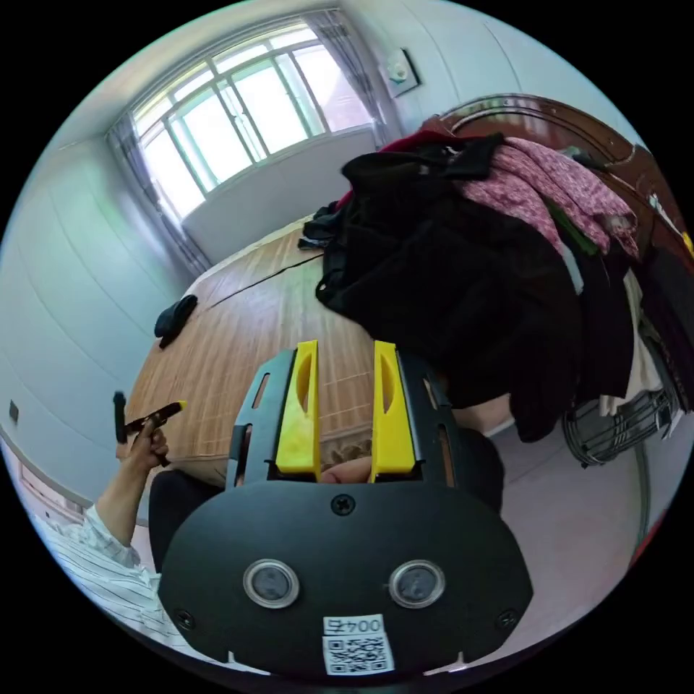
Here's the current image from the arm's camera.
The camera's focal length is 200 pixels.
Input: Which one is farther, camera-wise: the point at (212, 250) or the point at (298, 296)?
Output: The point at (212, 250) is more distant.
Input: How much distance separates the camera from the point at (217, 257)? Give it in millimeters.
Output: Roughly 2120mm.
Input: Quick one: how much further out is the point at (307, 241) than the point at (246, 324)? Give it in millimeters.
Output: My estimate is 230mm.
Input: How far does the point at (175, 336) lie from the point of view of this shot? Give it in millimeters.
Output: Depth: 919mm.
